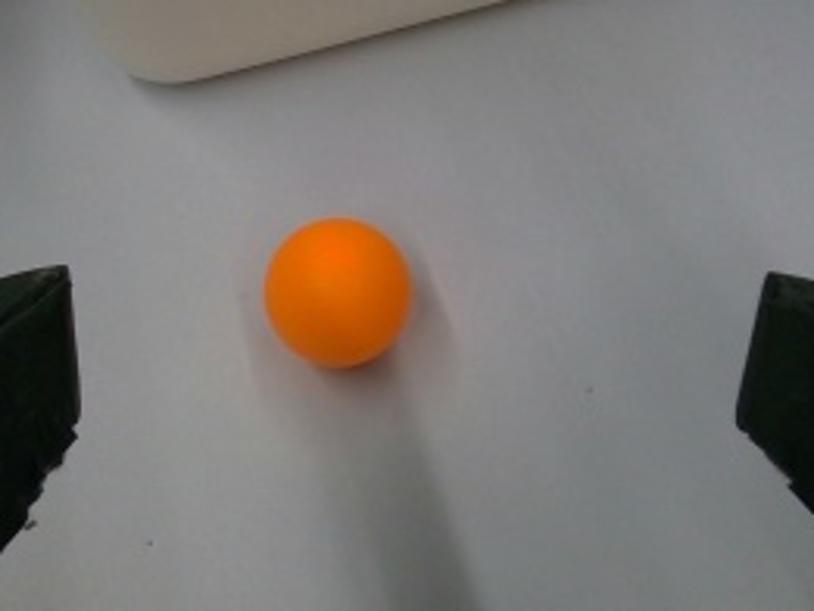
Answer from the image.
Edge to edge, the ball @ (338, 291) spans 0.038 m.
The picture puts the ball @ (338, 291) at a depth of 0.169 m.
